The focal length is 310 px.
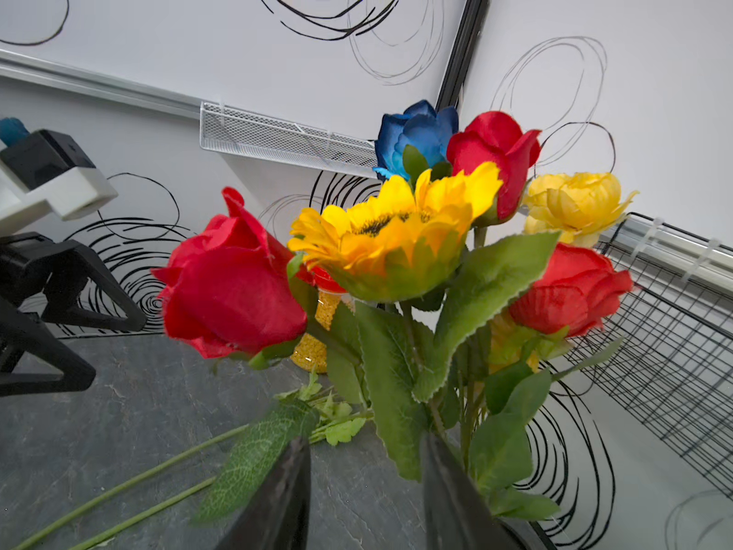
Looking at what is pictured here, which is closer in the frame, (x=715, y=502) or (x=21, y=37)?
(x=715, y=502)

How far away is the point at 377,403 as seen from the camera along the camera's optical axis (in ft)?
0.48

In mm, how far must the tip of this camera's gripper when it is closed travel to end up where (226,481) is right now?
67

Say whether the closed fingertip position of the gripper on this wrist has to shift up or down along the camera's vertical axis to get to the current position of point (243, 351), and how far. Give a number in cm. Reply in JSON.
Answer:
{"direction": "up", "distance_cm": 2.4}

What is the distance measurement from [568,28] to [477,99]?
0.591 feet

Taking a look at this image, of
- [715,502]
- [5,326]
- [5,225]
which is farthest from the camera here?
[715,502]

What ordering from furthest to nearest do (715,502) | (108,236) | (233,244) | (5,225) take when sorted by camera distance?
(108,236)
(715,502)
(5,225)
(233,244)

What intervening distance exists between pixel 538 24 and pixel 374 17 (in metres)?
0.28

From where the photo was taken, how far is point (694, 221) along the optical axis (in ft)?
1.15

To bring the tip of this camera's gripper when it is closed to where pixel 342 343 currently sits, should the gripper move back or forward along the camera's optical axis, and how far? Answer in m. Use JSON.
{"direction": "forward", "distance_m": 0.059}

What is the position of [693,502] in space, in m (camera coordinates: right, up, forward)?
(0.376, -0.243, 0.356)

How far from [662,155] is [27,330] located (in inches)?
24.28

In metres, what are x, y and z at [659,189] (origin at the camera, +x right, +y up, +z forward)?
(0.359, 0.098, 0.377)

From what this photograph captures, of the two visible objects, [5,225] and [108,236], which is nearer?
[5,225]

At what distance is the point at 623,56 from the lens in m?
0.41

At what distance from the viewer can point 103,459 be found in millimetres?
393

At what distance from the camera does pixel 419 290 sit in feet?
0.40

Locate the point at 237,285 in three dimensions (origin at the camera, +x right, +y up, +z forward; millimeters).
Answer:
(-44, -3, 104)

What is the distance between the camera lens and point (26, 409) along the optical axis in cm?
41.6

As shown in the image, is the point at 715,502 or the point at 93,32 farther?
the point at 93,32

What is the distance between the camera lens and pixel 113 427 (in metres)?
0.43

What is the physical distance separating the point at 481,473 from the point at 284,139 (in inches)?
21.03

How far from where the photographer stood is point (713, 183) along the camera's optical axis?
1.106 ft

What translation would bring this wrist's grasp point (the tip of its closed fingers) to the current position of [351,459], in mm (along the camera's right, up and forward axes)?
(-24, -218, 386)

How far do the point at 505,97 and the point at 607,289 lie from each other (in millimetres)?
522

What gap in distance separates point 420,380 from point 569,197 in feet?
0.53

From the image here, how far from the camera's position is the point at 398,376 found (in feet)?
0.50
